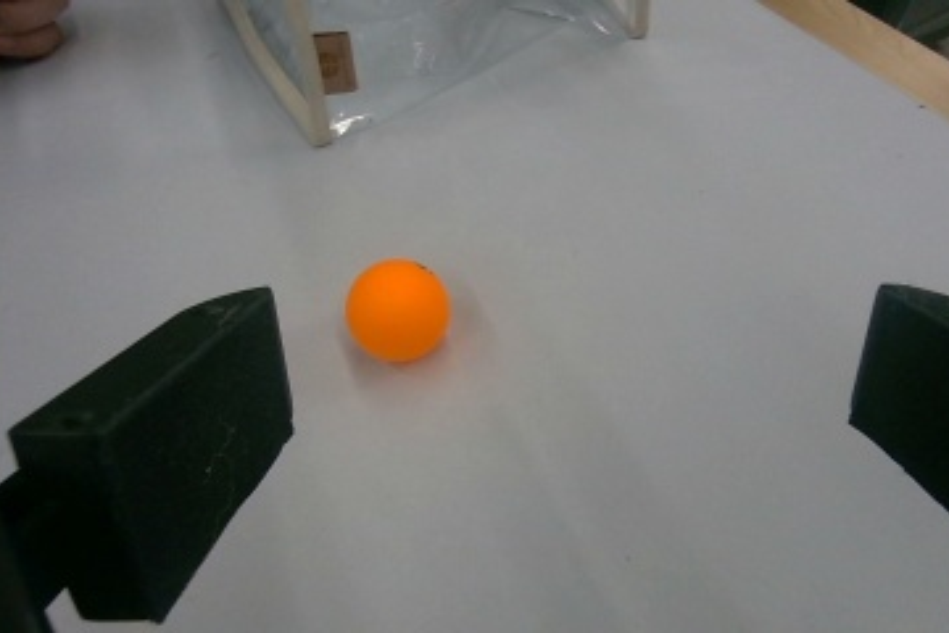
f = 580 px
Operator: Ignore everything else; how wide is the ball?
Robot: I'd put it at 3.8 cm.
